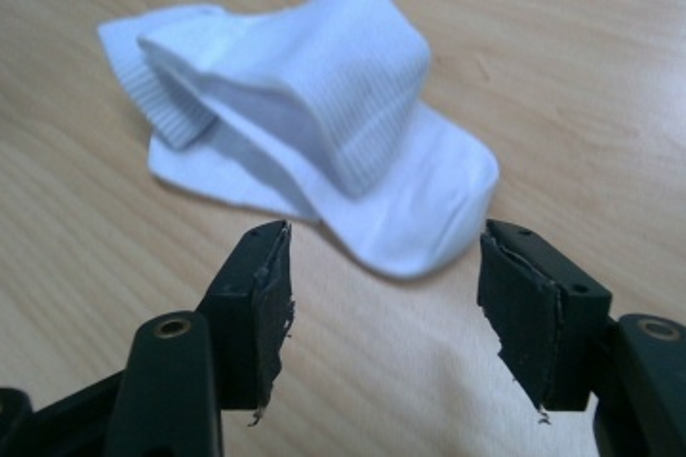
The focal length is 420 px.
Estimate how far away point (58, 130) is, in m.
0.241
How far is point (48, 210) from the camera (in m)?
0.213
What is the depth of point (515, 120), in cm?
20.1
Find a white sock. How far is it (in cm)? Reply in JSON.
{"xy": [307, 71], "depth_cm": 16.4}
